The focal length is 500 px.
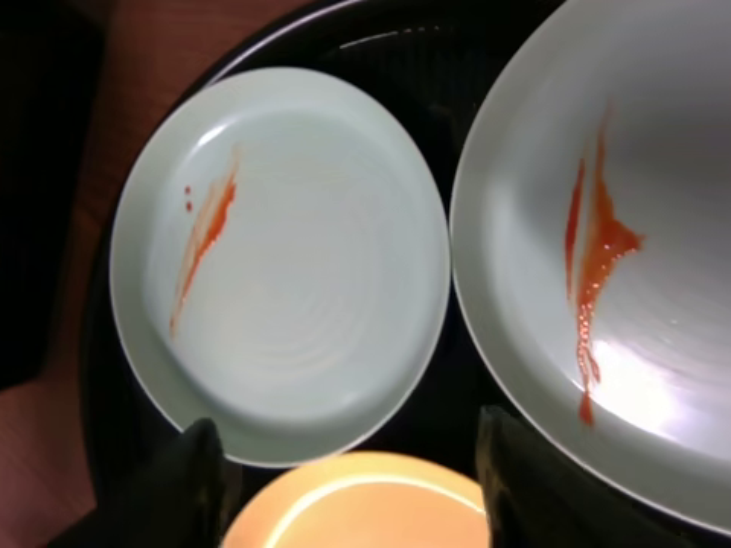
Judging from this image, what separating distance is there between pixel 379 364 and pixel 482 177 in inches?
3.60

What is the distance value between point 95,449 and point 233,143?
7.52 inches

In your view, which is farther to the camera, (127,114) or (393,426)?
(127,114)

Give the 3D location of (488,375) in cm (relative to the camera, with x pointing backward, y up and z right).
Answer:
(-20.8, -4.2, 5.0)

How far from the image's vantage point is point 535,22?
197 millimetres

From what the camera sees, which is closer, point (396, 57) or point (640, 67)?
point (640, 67)

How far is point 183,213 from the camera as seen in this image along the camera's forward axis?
26.4cm

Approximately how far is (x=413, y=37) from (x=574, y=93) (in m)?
0.079

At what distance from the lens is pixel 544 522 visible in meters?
0.069

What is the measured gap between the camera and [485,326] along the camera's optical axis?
194mm

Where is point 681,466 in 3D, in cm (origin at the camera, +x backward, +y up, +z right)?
(-17.5, -6.6, 10.8)

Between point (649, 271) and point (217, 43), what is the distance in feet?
0.789

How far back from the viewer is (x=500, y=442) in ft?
0.279

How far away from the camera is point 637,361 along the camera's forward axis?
7.16 inches

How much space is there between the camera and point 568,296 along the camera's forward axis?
19.0 cm

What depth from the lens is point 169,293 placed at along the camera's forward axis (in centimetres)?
26.8

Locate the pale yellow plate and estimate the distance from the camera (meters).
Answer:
[355, 510], 0.224 meters

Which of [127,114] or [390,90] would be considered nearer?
[390,90]
